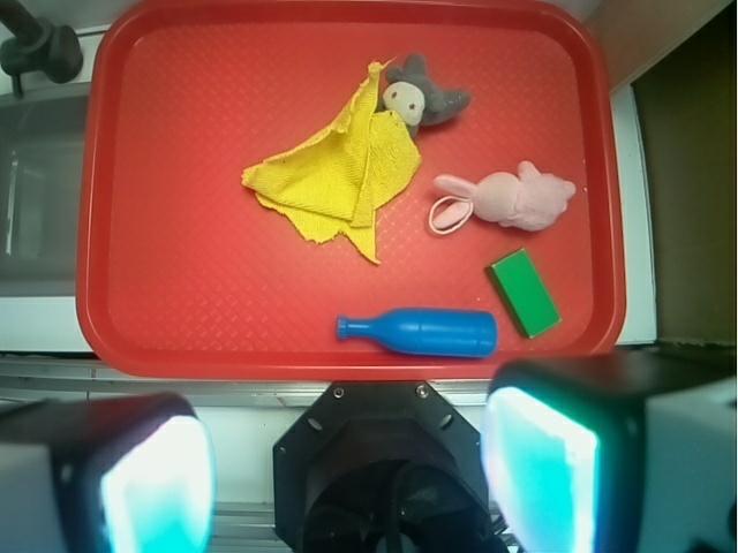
Estimate, in the real 3D scene, the distance from the surface at (381, 58) to the surface at (54, 347). I need it in m. Just the number. 0.353
How far back from the lens is the surface at (175, 93) (m)? Just the number. 0.298
Compute the depth of the grey plush at pixel (422, 98) in camera coordinates. I need it in m. Just the number. 0.260
